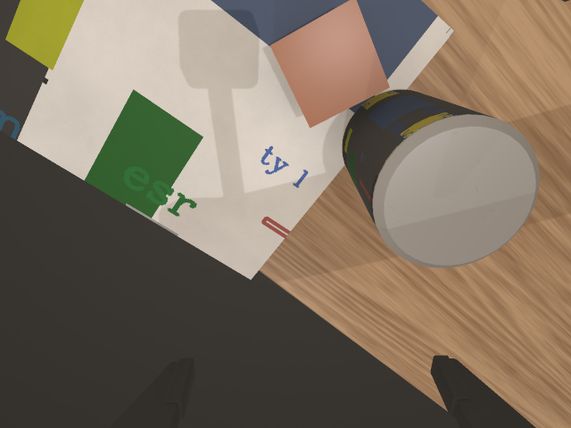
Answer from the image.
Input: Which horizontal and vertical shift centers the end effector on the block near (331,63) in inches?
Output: right 0.6, up 4.0
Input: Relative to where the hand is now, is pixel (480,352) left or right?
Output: right
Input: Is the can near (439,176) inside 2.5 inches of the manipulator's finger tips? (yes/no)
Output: no
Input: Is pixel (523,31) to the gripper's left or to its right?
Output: right
